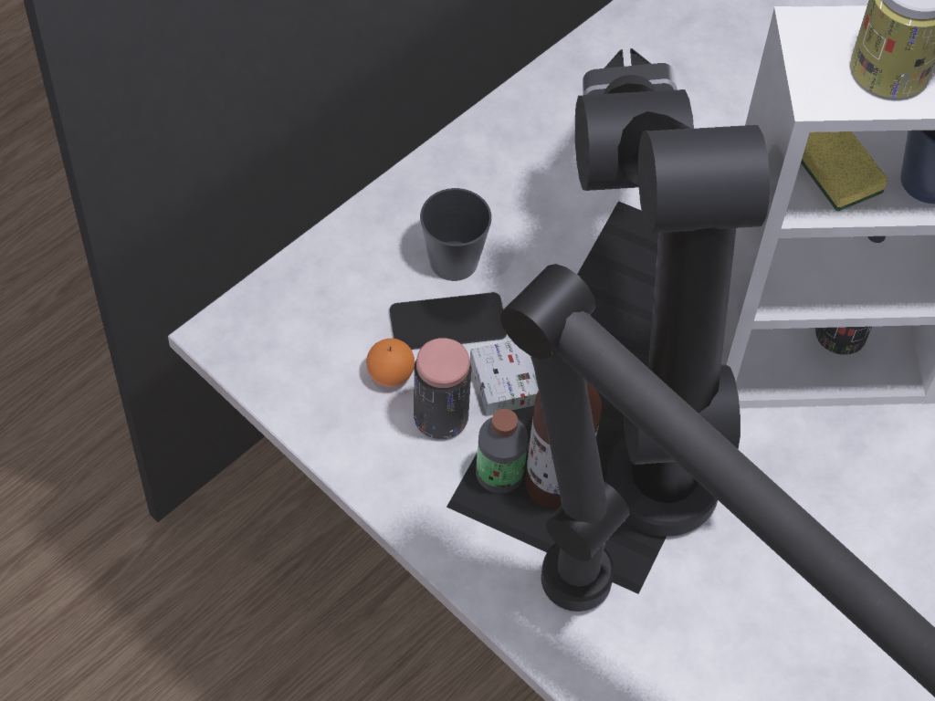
Quick one: depth of the box at pixel (504, 377)? Reply in plain English.
Roughly 232 cm from the viewpoint.
Give me the depth of the surface at (658, 530). Reply in plain English.
I'd estimate 223 cm.
How far away from the viewer does the phone at pixel (448, 319) sit? Reply in plain English.
About 239 cm from the camera.
What is the distance between the camera and the cup at pixel (455, 232)? Reply in plain English.
245 cm, roughly.
Please tell me the depth of the sponge at pixel (842, 168) as seen from the camera. Reply in plain English.
I'd say 203 cm.
